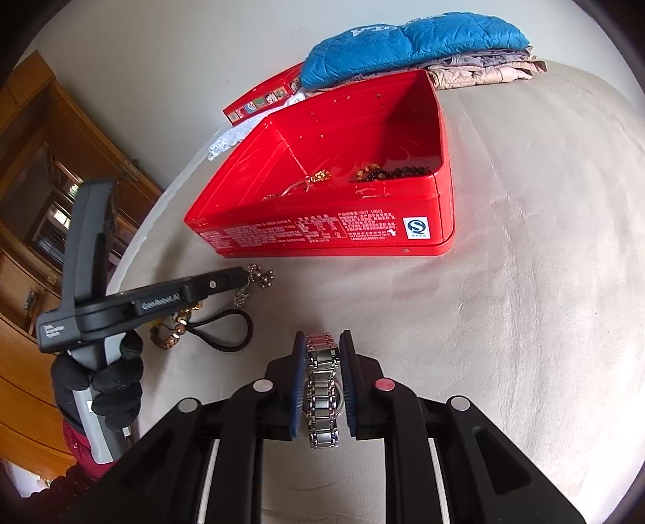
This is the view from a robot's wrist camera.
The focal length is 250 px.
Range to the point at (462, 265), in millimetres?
147
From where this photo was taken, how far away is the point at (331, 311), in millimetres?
176
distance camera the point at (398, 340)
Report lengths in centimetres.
14.3
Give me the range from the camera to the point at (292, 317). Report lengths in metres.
0.189
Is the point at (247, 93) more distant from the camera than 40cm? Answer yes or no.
Yes
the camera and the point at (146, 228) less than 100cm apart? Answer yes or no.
Yes
